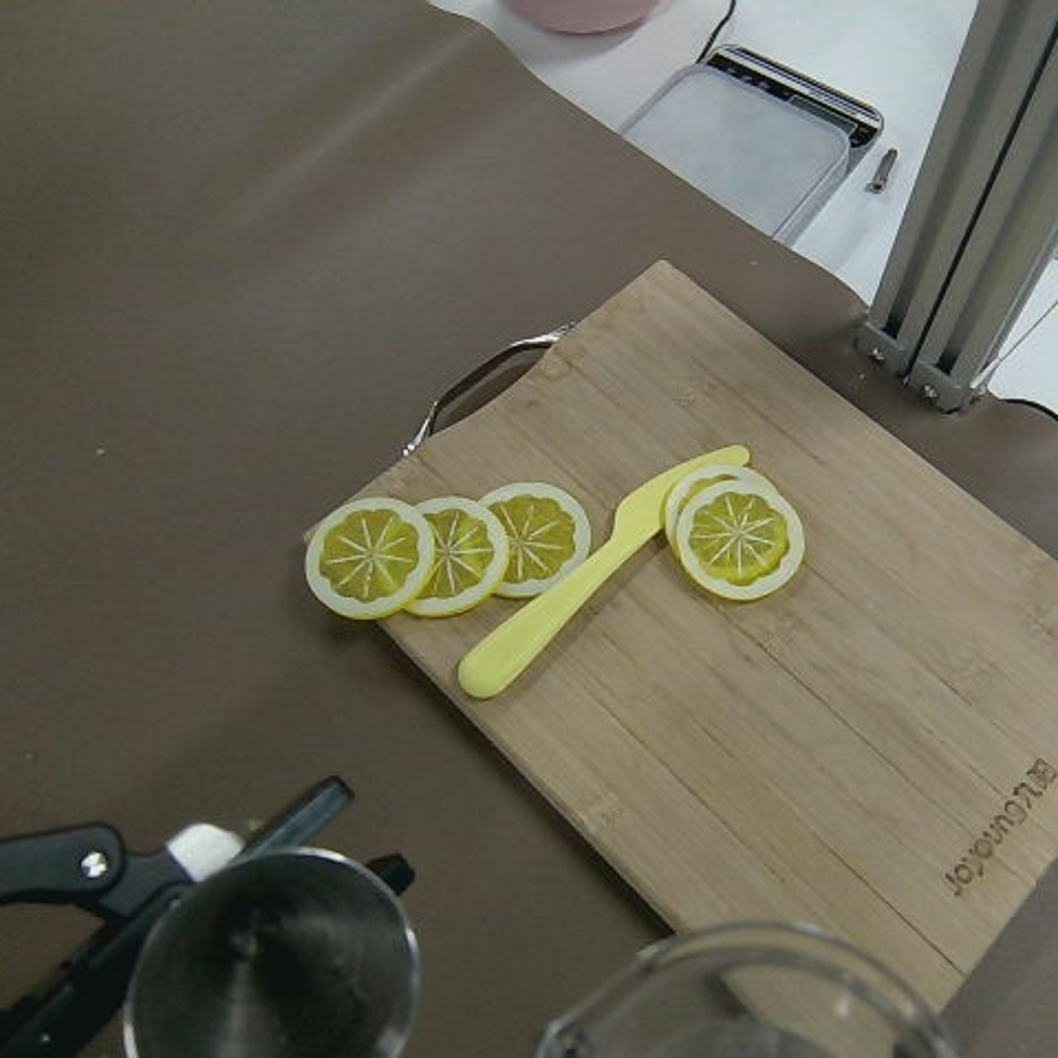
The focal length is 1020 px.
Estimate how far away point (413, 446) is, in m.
0.491
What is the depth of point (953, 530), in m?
0.475
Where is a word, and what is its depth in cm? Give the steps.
Pixel: (1015, 810)
Endpoints: (953, 888), (1050, 765)
Size in pixels = √((1050 − 953)² + (888 − 765)²) = 157 px
Real size ≈ 6.7 cm
Depth = focal length × real size / size in pixels = 1020 × 6.7 / 157 = 43.5 cm
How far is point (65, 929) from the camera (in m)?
0.397
